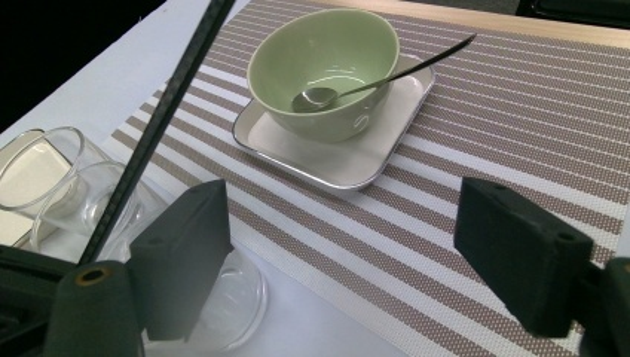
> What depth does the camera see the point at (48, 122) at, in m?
0.419 m
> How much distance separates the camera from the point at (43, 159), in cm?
27.8 cm
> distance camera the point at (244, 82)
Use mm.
365 mm
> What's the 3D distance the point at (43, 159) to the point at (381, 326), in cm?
30.7 cm
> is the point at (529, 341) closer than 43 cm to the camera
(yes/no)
Yes
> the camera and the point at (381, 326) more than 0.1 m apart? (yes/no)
Yes
